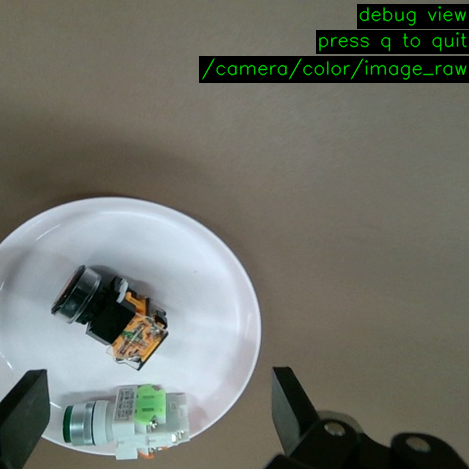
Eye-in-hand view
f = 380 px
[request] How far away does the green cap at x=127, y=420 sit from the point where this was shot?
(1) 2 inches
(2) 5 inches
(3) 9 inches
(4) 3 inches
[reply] 3
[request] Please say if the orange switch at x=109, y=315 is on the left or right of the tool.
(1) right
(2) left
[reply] 2
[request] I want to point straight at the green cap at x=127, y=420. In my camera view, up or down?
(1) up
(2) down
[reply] 2
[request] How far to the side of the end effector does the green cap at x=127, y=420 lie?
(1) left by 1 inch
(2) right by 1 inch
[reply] 1
